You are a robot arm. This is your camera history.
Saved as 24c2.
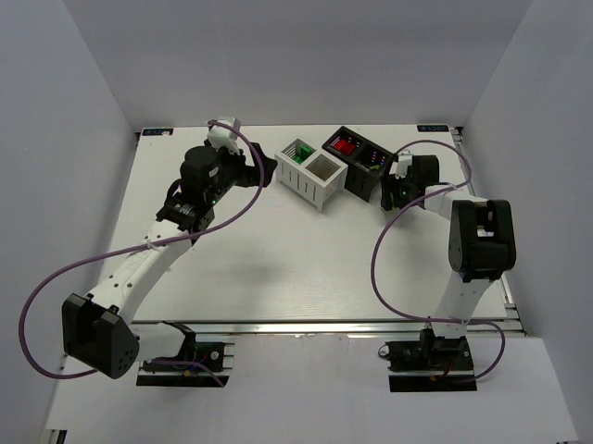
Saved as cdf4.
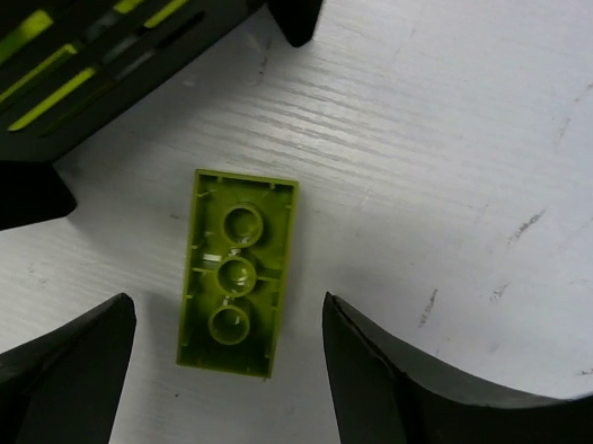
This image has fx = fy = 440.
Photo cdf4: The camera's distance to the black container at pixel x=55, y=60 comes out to 81 millimetres.
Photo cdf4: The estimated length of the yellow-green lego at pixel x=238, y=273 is 69 millimetres.
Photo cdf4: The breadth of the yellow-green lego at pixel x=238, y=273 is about 34 millimetres.
